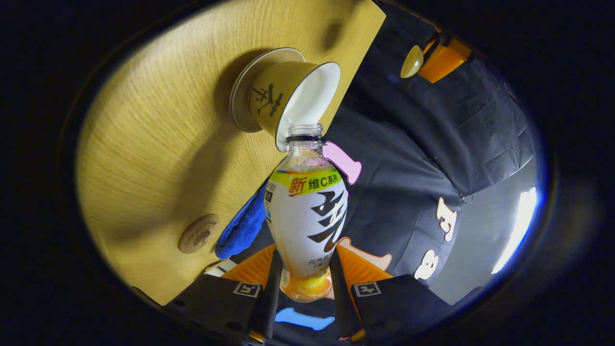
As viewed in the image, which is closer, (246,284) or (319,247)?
(246,284)

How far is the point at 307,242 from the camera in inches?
3.49

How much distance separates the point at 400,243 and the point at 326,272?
0.755m

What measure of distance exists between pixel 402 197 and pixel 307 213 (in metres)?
0.777

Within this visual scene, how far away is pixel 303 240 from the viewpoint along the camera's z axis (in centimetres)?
8.8

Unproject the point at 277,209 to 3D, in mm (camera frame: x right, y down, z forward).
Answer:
(-18, 22, 89)

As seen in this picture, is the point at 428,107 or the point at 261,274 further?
the point at 428,107

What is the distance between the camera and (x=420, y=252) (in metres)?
0.611

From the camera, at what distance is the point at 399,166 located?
0.692 meters

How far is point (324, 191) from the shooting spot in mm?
87

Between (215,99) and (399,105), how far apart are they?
35.19 inches

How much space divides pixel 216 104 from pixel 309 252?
0.460ft

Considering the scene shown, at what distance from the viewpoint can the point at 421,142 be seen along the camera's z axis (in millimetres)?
684

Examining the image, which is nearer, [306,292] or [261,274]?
[261,274]

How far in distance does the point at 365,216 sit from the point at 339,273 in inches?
25.56

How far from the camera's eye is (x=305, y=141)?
96mm

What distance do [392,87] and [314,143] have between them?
0.861m

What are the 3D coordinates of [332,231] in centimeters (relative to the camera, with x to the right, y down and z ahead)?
(1.5, 4.0, 9.2)

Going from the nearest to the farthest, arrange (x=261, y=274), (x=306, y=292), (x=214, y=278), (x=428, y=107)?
(x=214, y=278) → (x=261, y=274) → (x=306, y=292) → (x=428, y=107)

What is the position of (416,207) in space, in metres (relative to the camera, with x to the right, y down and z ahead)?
(0.584, 0.186, 0.670)

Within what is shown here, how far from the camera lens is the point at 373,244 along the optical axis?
2.038ft

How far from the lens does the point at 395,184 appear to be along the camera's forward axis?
0.691 m

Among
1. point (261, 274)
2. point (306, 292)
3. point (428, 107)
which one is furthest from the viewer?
point (428, 107)
